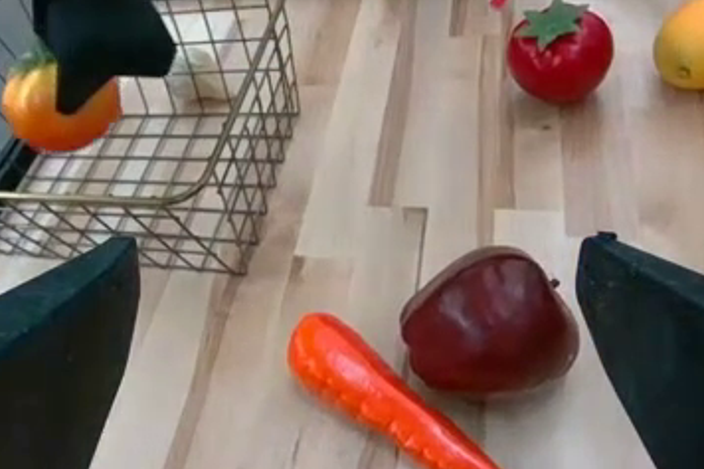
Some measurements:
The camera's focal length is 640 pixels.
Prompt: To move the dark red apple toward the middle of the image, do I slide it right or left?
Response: left

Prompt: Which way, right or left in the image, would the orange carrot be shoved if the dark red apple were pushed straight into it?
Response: left

